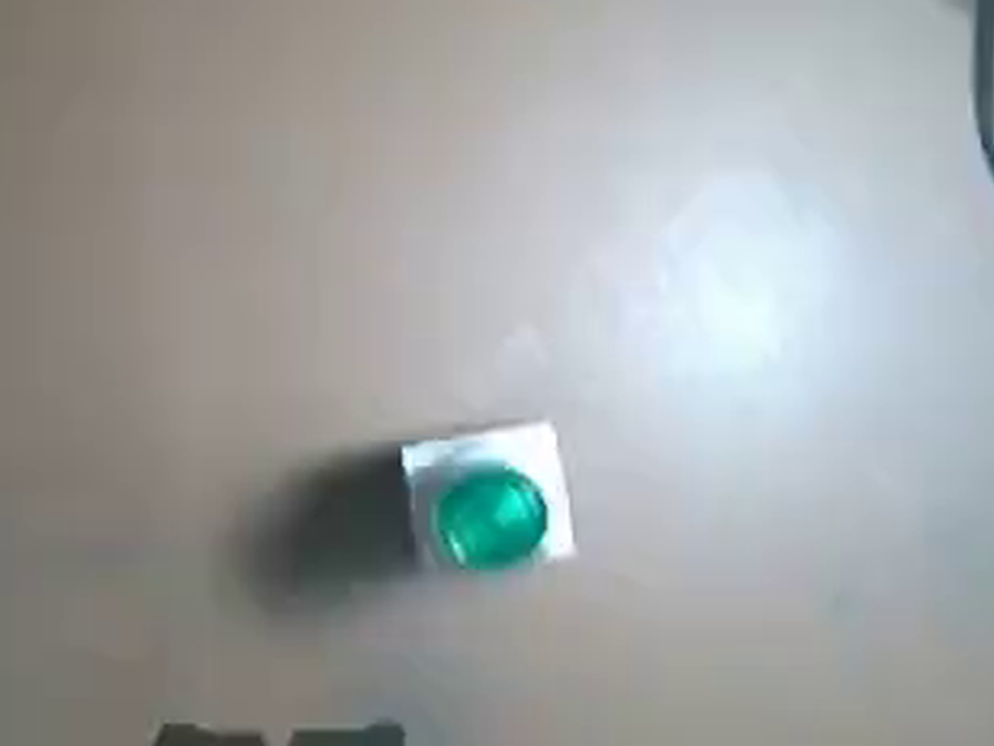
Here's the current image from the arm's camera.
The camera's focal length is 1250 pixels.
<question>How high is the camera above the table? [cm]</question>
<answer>It's 33.9cm up.</answer>
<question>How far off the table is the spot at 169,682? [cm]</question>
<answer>Its height is 0.0cm.</answer>
